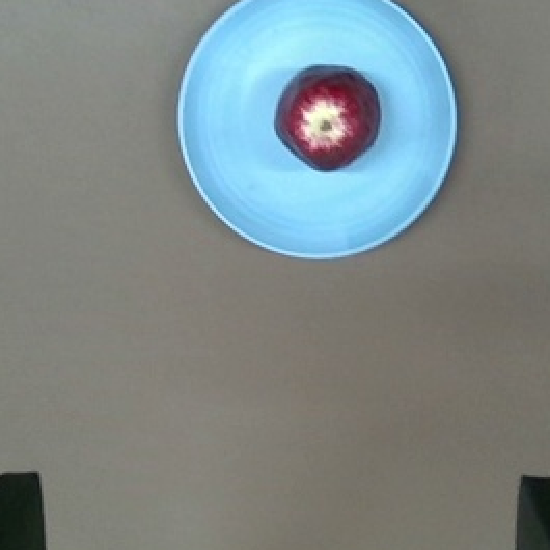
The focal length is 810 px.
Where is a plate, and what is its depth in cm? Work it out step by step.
Pixel: (239, 160)
Edge pixels: (177, 119), (457, 119)
Size in the image = 457 − 177 = 280 px
True size ≈ 20.1 cm
Distance = focal length × true size ÷ size in the image = 810 × 20.1 ÷ 280 = 58.1 cm
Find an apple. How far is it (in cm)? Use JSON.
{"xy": [328, 119], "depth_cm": 51.5}
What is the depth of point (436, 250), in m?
0.617
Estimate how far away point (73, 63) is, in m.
0.601
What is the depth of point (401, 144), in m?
0.592
